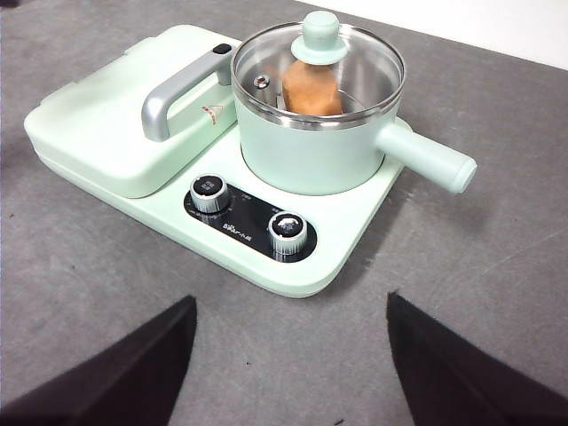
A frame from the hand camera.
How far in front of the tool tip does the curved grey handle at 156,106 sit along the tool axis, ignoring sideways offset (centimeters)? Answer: 26.9 centimeters
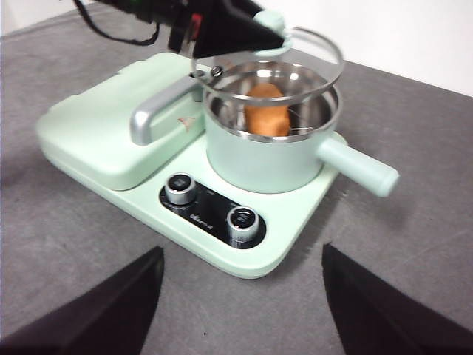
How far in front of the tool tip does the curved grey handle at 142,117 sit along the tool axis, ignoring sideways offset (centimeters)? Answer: 27.2 centimeters
